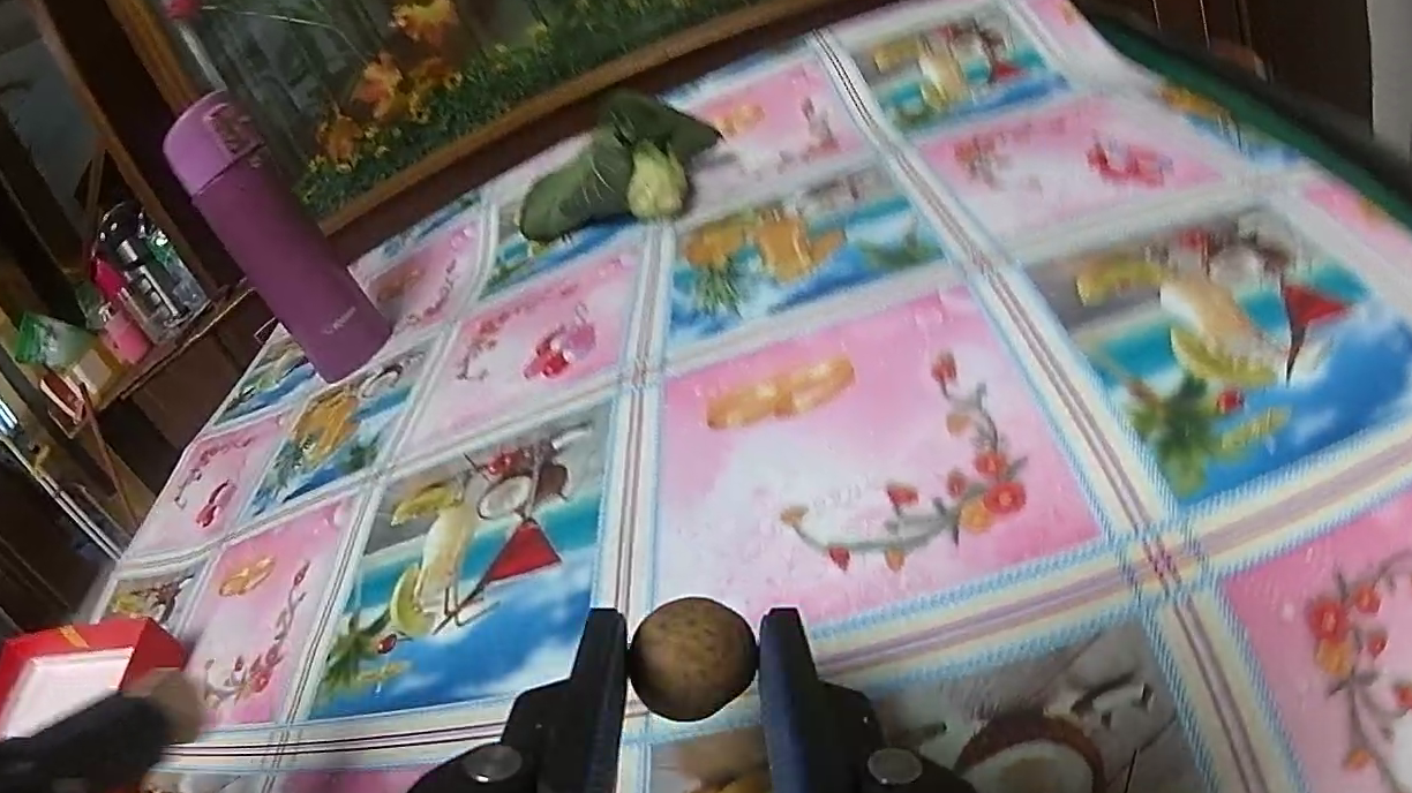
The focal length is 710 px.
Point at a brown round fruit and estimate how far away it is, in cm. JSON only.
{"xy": [692, 659], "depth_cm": 11.0}
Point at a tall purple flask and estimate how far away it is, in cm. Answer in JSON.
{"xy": [218, 155], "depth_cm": 33.7}
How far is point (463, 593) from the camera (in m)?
0.23
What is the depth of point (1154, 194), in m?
0.23
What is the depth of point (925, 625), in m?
0.15
